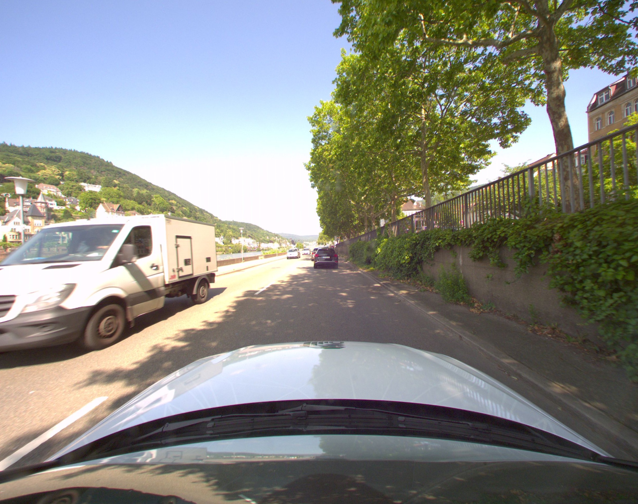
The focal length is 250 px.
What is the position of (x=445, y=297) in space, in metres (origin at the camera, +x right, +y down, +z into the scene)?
(2.97, 1.05, 5.93)

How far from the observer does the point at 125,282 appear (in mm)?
4656

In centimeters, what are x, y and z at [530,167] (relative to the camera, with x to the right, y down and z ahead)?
(358, -142, 422)

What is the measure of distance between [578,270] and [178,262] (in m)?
7.33

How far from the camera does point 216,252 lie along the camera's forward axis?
8535 millimetres

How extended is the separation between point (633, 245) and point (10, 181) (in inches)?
562

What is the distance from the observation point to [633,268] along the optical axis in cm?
239

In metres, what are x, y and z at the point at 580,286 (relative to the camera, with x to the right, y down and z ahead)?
(3.10, 0.40, 2.99)

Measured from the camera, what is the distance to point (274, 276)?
14039 mm

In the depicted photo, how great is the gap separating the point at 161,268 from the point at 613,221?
724 centimetres

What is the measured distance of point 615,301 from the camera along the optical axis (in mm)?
2650

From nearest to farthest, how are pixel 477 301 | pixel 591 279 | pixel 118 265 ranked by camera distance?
1. pixel 591 279
2. pixel 118 265
3. pixel 477 301

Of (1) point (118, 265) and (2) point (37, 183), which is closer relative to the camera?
(1) point (118, 265)

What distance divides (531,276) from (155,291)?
715 centimetres

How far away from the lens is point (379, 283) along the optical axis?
33.7 ft

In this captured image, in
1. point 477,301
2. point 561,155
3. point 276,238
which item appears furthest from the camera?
point 276,238

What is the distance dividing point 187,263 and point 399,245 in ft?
23.7

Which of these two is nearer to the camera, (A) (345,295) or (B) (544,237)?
(B) (544,237)

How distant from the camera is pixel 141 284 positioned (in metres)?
5.02

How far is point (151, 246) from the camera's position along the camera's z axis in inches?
242

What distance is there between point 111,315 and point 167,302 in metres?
1.44

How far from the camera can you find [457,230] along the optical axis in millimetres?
6098
